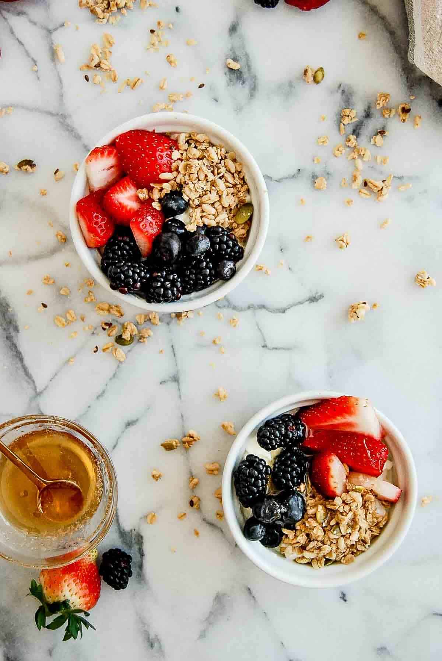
The fruit breakfast bowl near column 164, row 217 appears at a camera distance of 57.2 cm.
The strawberry slice with white core near column 343, row 416 and the white ceramic bowl near column 256, row 195 sit about 13.7 cm from each other.
The camera sees the strawberry slice with white core near column 343, row 416 at a depth of 58.1 cm.
The distance from the blackberry near column 281, row 432 to the sliced strawberry near column 351, row 449 is 4.4 cm.
The whole strawberry near column 67, row 595 has a depth from the camera of 59.1 cm.
From the viewpoint of this photo, the sliced strawberry near column 351, row 449 is 58.4 cm away.
